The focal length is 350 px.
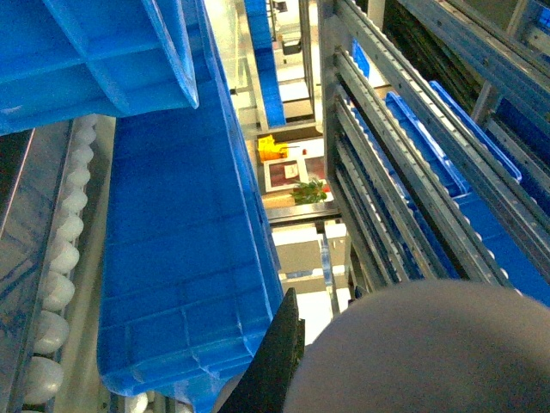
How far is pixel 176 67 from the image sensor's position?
4.37 inches

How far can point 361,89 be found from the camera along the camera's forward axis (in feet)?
2.79

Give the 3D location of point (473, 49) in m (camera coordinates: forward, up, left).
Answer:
(0.463, 0.224, -0.259)

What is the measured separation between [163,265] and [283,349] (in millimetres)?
287

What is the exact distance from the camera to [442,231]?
0.63 meters

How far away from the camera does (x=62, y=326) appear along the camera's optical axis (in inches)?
11.93

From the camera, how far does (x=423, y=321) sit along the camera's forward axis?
2.54 inches

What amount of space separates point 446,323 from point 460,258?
0.58m

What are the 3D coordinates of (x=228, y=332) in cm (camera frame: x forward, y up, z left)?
(28.3, -9.8, 4.5)

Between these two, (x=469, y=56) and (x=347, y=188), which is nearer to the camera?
(x=469, y=56)

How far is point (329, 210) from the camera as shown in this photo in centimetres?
123.2

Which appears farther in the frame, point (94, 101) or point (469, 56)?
point (469, 56)

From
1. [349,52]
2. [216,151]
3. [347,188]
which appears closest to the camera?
[216,151]

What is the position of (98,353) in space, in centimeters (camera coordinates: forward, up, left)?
(27.9, -11.4, 15.1)

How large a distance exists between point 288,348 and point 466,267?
569mm

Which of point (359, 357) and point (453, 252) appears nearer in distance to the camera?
point (359, 357)

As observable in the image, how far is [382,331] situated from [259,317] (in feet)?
0.83

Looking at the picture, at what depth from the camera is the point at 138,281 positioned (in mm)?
330

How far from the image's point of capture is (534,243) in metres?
0.43

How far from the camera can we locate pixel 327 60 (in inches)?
37.30

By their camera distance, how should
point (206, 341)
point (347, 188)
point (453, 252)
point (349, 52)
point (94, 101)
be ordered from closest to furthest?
1. point (94, 101)
2. point (206, 341)
3. point (453, 252)
4. point (349, 52)
5. point (347, 188)

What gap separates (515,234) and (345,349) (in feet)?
1.60

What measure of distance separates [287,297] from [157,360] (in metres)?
0.22
